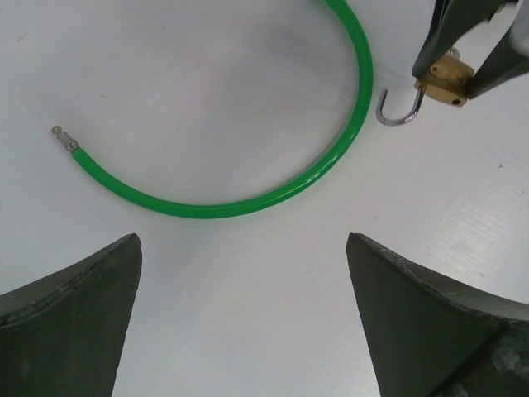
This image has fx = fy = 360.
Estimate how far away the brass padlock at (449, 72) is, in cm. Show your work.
Actual span: about 3.3 cm
Opposite edges: (437, 99), (457, 58)
Apparent span = sqrt((457 - 437)^2 + (99 - 58)^2) = 46 px
Depth = focal length * actual span / apparent span = 360 * 3.3 / 46 = 25.8 cm
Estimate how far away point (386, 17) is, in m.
0.34
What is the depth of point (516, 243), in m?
0.29
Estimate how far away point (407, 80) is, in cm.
32.6
